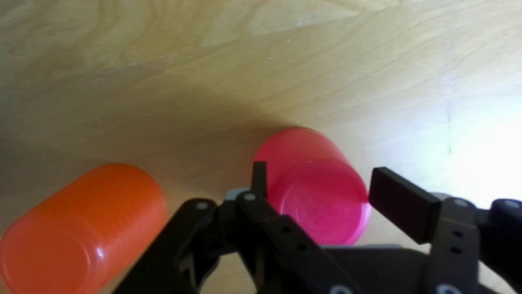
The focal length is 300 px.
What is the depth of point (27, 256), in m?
0.157
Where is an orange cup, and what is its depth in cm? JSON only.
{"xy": [87, 231], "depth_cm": 16.1}
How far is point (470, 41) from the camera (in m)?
0.232
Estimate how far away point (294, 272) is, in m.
0.076
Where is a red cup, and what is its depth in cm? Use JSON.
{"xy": [316, 193], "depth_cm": 15.5}
